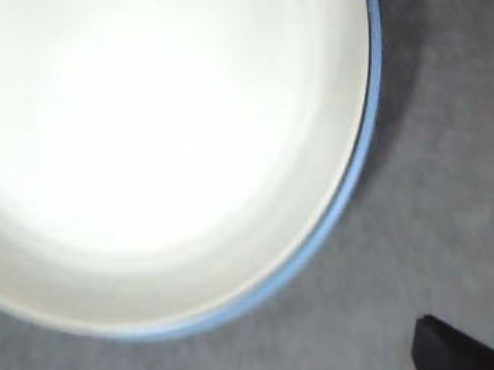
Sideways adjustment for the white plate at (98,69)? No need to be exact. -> Centering the tool tip on the white plate at (98,69) calls for a sideways translation of 3 centimeters left.
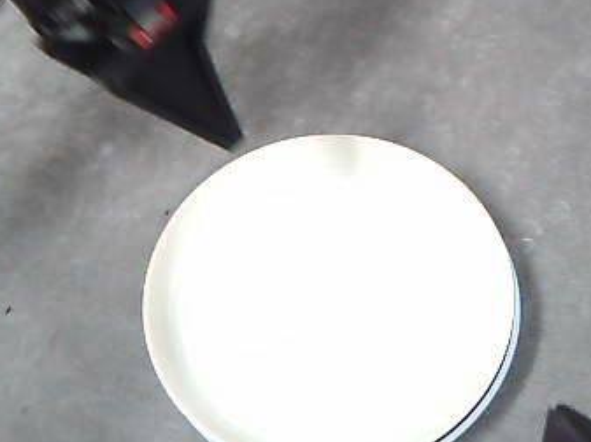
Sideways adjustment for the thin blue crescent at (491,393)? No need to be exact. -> Centering the tool tip on the thin blue crescent at (491,393) calls for a sideways translation of 12 centimeters right.
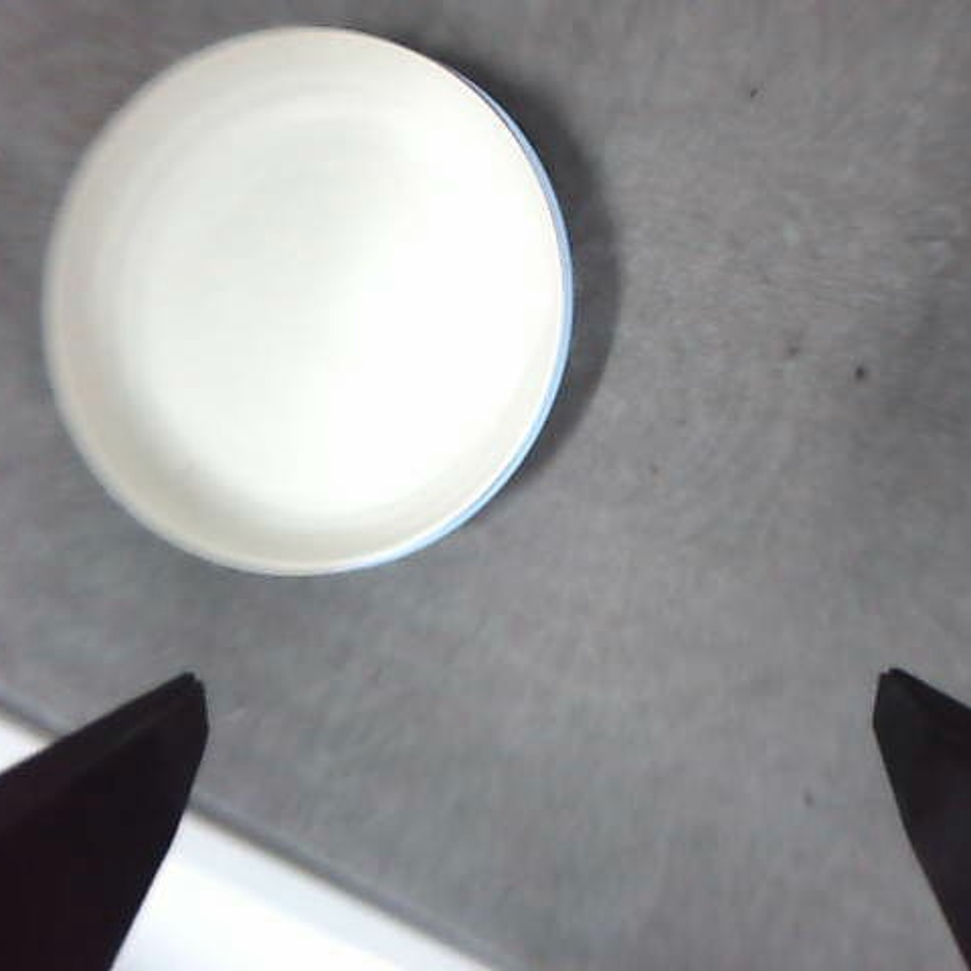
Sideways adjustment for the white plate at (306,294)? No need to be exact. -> Centering the tool tip on the white plate at (306,294) calls for a sideways translation of 9 centimeters left.
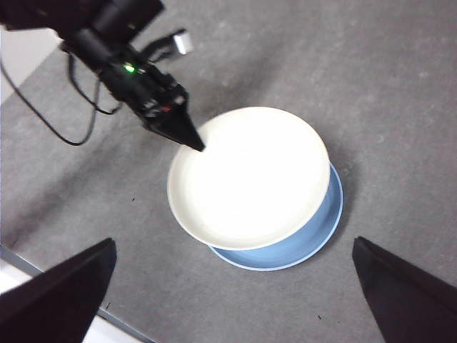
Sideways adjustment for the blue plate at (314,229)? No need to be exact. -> Centering the tool tip on the blue plate at (314,229) calls for a sideways translation of 10 centimeters right.
